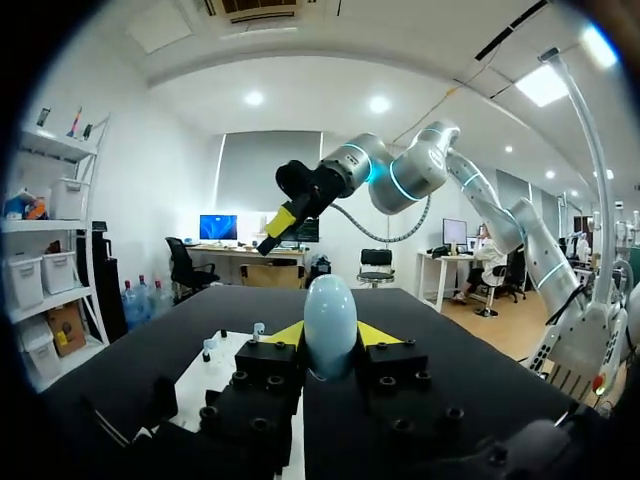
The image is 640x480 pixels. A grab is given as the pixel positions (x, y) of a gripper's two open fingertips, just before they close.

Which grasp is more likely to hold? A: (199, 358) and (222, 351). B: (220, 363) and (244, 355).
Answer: A

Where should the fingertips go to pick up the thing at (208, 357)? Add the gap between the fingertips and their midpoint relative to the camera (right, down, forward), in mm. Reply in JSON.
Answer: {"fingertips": [[199, 349], [221, 361]], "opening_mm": 50, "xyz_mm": [-171, 158, 234]}

